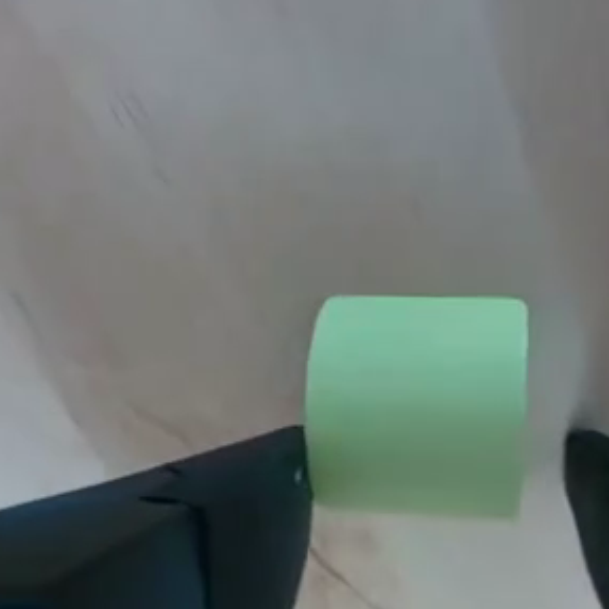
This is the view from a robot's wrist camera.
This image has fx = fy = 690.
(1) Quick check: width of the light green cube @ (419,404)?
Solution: around 2.8cm
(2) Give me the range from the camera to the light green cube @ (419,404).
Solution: around 8.6cm
